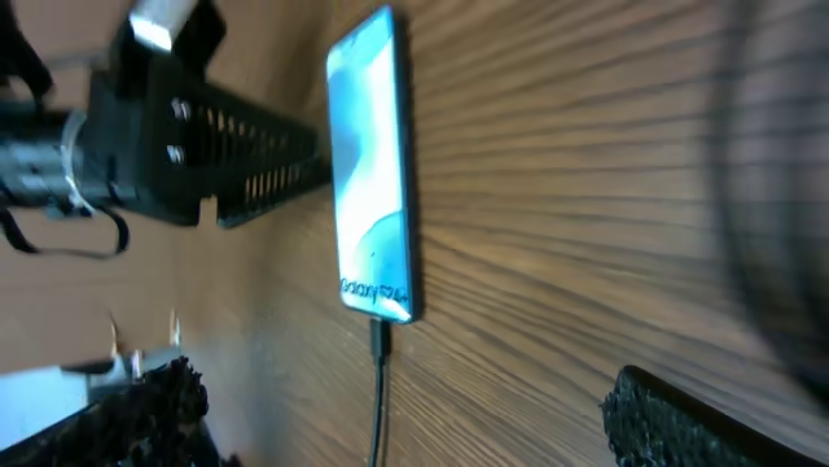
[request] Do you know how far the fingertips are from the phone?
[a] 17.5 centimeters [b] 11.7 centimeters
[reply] [a] 17.5 centimeters
